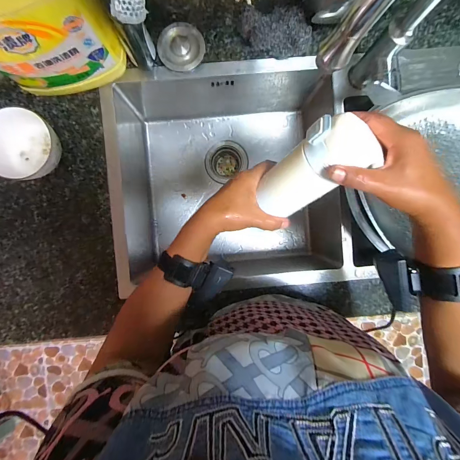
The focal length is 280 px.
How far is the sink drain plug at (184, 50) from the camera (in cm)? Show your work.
Edge pixels: (181, 22), (181, 72)
Physical size ≈ 9.2 cm
Apparent size = 72 - 22 = 50 px
Depth = focal length · physical size / apparent size = 280 · 9.2 / 50 = 51.5 cm
